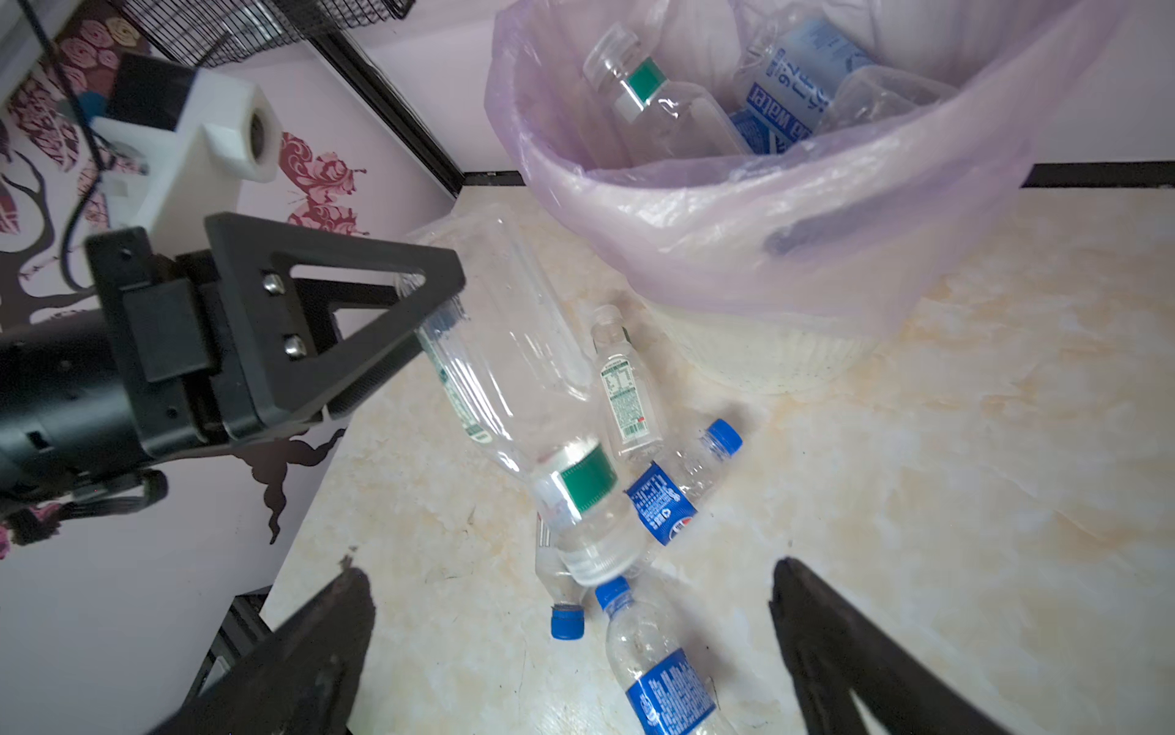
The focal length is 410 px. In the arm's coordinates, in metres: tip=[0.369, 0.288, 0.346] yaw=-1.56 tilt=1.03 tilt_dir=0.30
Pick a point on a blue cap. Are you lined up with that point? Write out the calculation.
Blue cap: at (565, 614)
Going straight down, the gripper lands at: (732, 586)
Offset right in the picture ≈ -0.142 m
Offset up in the picture ≈ -0.019 m
Picture right, in the arm's axes = (cos(yaw), sin(yaw)) = (cos(-1.56), sin(-1.56)) = (0.011, -1.000)
Picture up, in the arm's axes = (-sin(yaw), cos(yaw)) = (1.000, 0.011)
Move = offset right · picture right + offset up · picture up = -0.142 · (0.011, -1.000) + (-0.019) · (1.000, 0.011) = (-0.021, 0.142) m
New position = tip + move = (0.369, 0.288) + (-0.021, 0.142) = (0.348, 0.430) m
Length of the move = √((-0.021)² + 0.142²) = 0.144 m
Lined up (within 0.02 m)? 0.144 ≥ 0.02, so no
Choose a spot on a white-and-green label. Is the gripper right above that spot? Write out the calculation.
White-and-green label: at (622, 391)
Going straight down, the gripper lands at: (732, 586)
Offset right in the picture ≈ -0.067 m
Offset up in the picture ≈ 0.158 m
Picture right, in the arm's axes = (cos(yaw), sin(yaw)) = (cos(-1.56), sin(-1.56)) = (0.011, -1.000)
Picture up, in the arm's axes = (-sin(yaw), cos(yaw)) = (1.000, 0.011)
Move = offset right · picture right + offset up · picture up = -0.067 · (0.011, -1.000) + 0.158 · (1.000, 0.011) = (0.157, 0.069) m
New position = tip + move = (0.369, 0.288) + (0.157, 0.069) = (0.526, 0.357) m
Length of the move = √(0.157² + 0.069²) = 0.171 m
Lined up (within 0.02 m)? 0.171 ≥ 0.02, so no
